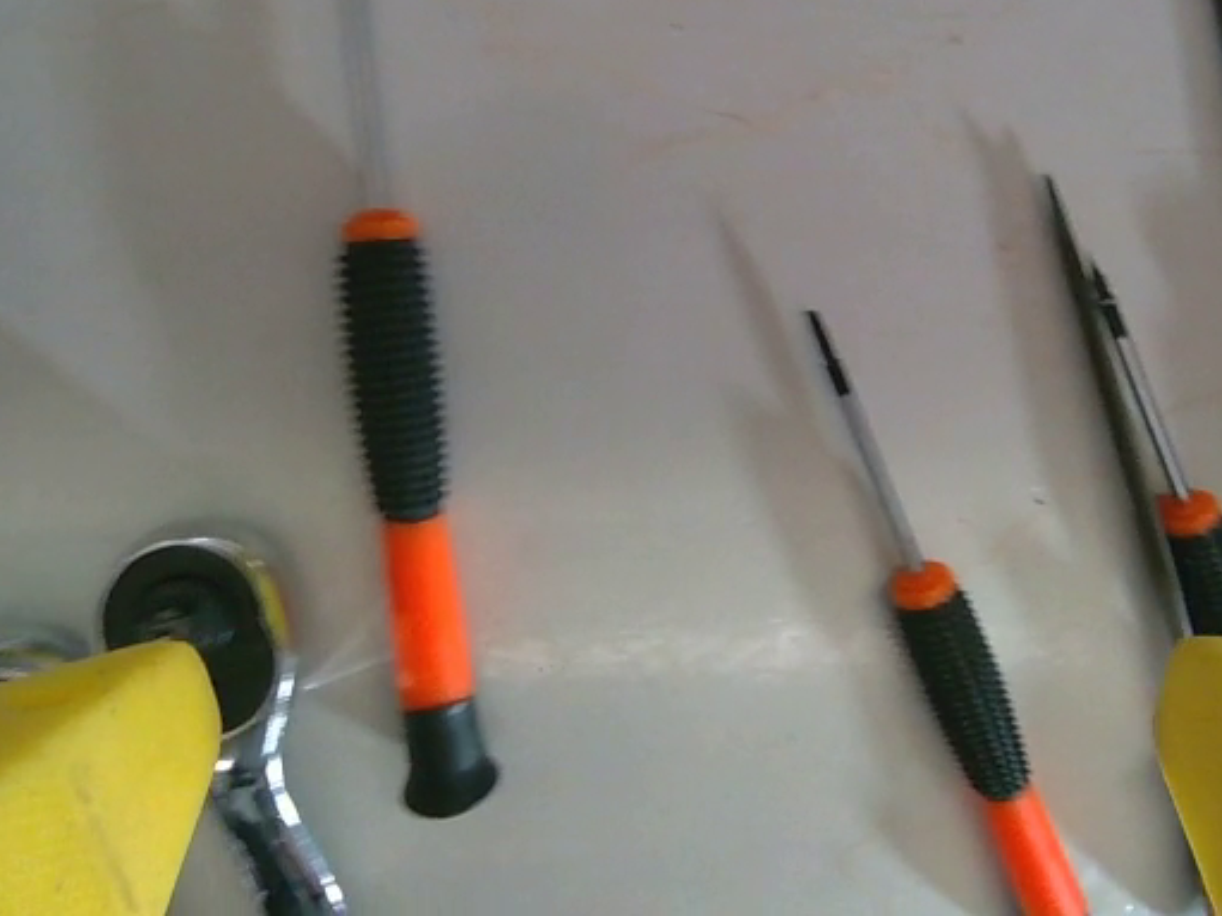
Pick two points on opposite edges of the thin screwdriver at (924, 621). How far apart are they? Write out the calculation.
Real span ≈ 1.3 cm
Endpoints: (900, 632), (968, 603)
Span in pixels = √((968 - 900)² + (632 - 603)²) = 74 px
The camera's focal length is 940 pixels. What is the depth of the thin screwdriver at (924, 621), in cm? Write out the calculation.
Distance from the camera = focal length × real span / span in pixels = 940 × 1.3 / 74 = 16.5 cm
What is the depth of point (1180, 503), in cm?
16.7
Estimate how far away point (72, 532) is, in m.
0.144
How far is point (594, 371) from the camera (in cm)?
15.2
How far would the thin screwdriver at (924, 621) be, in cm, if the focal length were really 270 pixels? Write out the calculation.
Distance from the camera = focal length × real span / span in pixels = 270 × 1.3 / 74 = 4.7 cm
